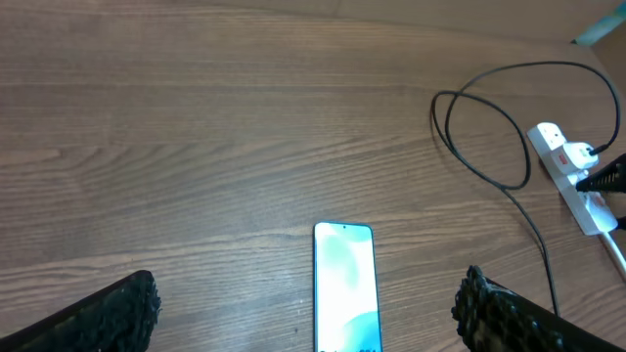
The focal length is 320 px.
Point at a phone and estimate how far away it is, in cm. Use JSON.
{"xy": [348, 332], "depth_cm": 34.1}
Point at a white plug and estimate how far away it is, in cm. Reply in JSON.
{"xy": [572, 157], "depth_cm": 52.0}
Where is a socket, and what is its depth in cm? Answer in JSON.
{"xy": [594, 216], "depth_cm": 51.4}
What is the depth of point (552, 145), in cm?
56.0
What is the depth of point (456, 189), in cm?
48.5
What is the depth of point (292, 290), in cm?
35.0
